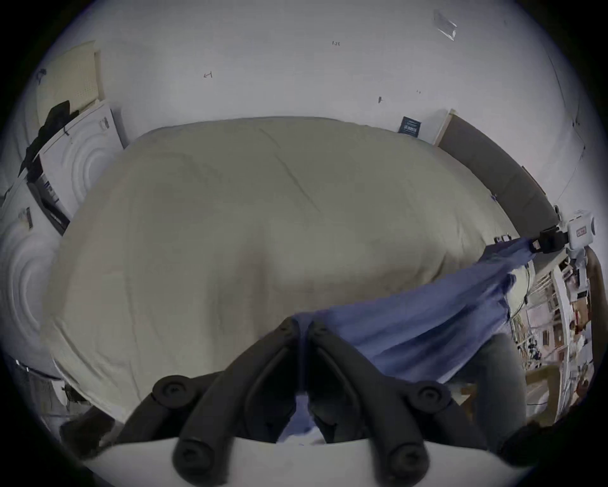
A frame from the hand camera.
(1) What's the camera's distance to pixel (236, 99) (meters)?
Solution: 0.710 m.
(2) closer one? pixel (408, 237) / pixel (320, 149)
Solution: Pixel (408, 237).
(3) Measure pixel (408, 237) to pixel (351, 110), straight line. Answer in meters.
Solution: 0.928 m.
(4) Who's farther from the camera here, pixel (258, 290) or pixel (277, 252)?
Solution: Pixel (277, 252).
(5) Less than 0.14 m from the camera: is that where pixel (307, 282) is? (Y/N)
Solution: N.
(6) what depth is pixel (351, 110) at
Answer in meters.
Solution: 0.858 m.
